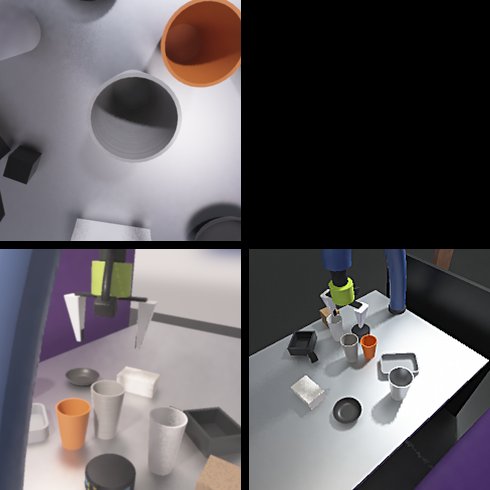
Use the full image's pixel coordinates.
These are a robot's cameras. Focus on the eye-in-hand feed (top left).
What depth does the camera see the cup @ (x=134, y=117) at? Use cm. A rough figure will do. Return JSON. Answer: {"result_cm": 26}
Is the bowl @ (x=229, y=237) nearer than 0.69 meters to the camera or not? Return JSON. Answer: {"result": true}
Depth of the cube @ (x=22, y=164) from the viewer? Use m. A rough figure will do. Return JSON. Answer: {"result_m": 0.28}
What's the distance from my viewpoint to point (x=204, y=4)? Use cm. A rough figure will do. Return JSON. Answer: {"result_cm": 17}
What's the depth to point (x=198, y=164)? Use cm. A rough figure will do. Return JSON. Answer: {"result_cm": 30}
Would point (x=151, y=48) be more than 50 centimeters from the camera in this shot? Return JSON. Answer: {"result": false}
